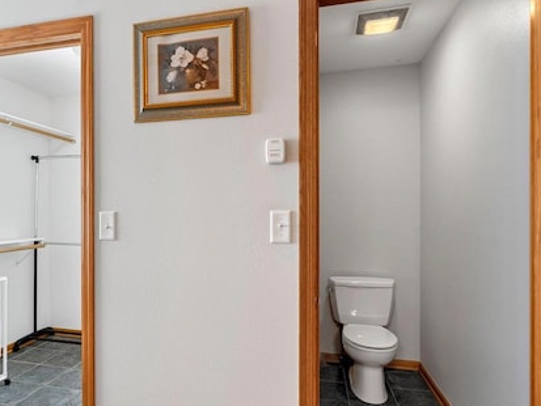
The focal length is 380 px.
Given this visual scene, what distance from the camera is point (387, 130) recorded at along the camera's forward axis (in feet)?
11.0

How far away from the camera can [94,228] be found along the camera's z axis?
59.8 inches

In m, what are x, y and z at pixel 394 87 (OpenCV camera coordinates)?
(0.99, -0.94, 3.37)

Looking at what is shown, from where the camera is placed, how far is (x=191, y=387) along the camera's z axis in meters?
1.45

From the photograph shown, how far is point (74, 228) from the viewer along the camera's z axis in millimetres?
3609

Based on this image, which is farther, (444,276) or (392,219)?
(392,219)

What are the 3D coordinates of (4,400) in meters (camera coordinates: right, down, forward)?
(-1.82, 1.35, 2.29)

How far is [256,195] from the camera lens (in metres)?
1.46

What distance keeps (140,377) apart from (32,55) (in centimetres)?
254

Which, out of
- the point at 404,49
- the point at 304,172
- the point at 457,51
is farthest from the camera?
the point at 404,49

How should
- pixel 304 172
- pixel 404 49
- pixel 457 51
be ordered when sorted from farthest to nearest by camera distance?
pixel 404 49 > pixel 457 51 > pixel 304 172

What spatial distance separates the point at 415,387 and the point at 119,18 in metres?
3.06

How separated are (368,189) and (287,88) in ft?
6.75

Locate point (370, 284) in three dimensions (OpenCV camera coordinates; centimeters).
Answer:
(75, 64, 307)

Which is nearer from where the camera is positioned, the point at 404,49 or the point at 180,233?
the point at 180,233

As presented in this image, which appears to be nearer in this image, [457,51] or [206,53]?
[206,53]

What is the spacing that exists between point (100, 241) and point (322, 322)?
7.62 ft

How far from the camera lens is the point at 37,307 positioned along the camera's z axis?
137 inches

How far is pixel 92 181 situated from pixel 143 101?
400 mm

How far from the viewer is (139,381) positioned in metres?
1.47

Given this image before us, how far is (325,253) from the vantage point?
11.0 feet

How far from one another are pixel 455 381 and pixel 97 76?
2615 mm

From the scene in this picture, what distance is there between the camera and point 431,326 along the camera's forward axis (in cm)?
297
